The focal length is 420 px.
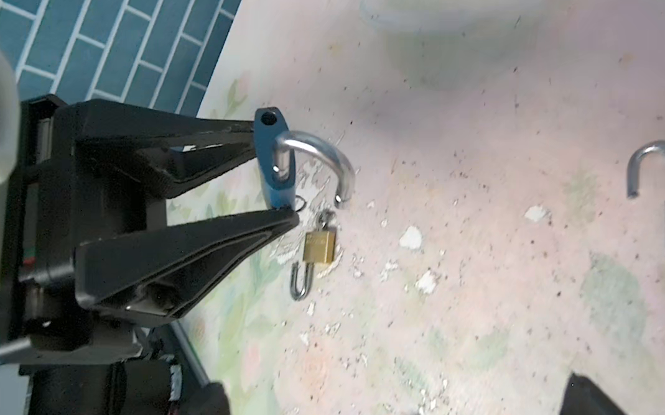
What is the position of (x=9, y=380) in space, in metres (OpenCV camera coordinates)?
(-0.284, 0.141, 0.437)

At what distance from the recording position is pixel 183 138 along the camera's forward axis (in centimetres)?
19.4

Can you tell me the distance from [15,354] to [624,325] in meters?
0.27

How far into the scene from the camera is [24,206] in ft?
0.59

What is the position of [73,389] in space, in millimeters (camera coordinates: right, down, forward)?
(-240, 158, 454)

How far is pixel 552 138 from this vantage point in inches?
10.10

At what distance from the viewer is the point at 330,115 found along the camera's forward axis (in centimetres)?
43.4

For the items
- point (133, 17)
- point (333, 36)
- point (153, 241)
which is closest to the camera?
point (153, 241)

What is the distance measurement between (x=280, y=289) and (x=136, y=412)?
20.4cm

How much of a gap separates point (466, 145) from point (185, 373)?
1.384ft

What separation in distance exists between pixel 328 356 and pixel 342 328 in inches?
1.07

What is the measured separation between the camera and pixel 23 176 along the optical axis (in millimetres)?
182

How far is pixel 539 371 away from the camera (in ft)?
0.80

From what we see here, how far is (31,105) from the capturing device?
0.635ft

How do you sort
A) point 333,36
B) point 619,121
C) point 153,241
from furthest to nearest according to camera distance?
point 333,36 > point 619,121 > point 153,241

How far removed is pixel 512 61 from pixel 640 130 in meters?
0.10

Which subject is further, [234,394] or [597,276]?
[234,394]

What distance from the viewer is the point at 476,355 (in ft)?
0.90

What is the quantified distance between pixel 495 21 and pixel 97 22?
57.9cm

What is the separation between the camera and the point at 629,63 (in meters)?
0.23

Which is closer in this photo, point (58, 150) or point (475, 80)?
point (58, 150)

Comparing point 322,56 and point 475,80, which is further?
point 322,56

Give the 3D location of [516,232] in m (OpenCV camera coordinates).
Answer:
(0.122, 0.015, 0.266)
